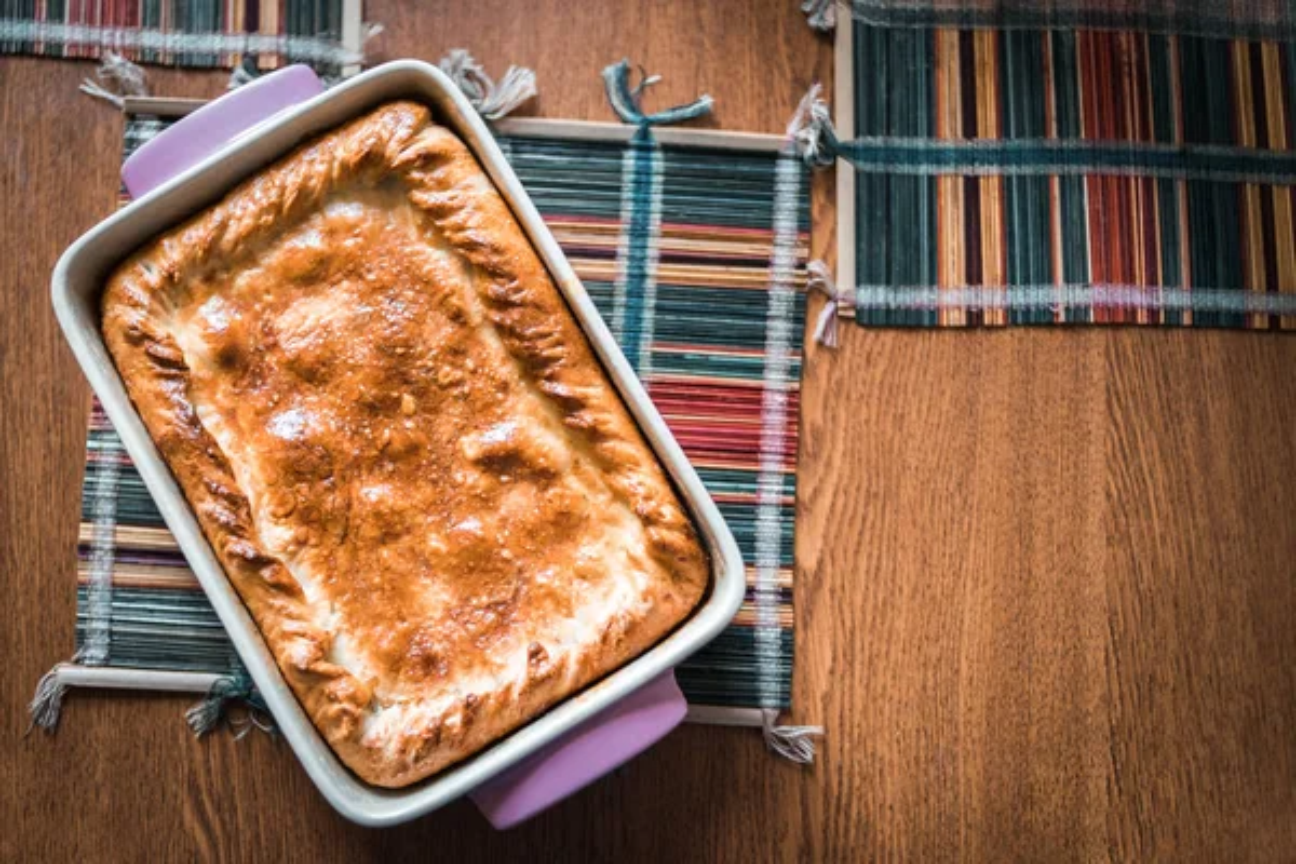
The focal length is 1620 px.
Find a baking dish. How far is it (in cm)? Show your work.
Location: (208, 178)
Edge pixels: (195, 113), (584, 780)
Size in pixels = √((584 - 195)² + (780 - 113)²) = 772 px
Actual size ≈ 36.8 cm
Distance = focal length · actual size / size in pixels = 1620 · 36.8 / 772 = 77.2 cm
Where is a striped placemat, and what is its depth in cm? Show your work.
Location: (672, 329)
Edge pixels: (76, 627), (802, 284)
Size in pixels = √((802 - 76)² + (627 - 284)²) = 803 px
Actual size ≈ 42.9 cm
Distance = focal length · actual size / size in pixels = 1620 · 42.9 / 803 = 86.5 cm
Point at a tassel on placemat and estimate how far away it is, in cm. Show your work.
Location: (636, 98)
Edge pixels: (603, 83), (705, 115)
Size in pixels = √((705 - 603)² + (115 - 83)²) = 107 px
Actual size ≈ 5.7 cm
Distance = focal length · actual size / size in pixels = 1620 · 5.7 / 107 = 86.3 cm
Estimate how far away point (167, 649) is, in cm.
84.5
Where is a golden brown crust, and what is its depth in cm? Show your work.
Location: (400, 446)
Edge pixels: (251, 180), (543, 705)
Size in pixels = √((543 - 251)² + (705 - 180)²) = 601 px
Actual size ≈ 29.0 cm
Distance = focal length · actual size / size in pixels = 1620 · 29.0 / 601 = 78.2 cm
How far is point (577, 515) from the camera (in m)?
0.783
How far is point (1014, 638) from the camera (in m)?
0.876
